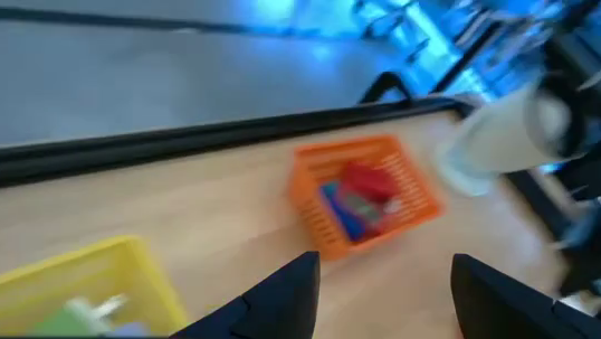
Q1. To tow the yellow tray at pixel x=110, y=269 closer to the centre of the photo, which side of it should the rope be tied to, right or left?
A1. right

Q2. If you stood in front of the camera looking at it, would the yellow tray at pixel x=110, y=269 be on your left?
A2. no

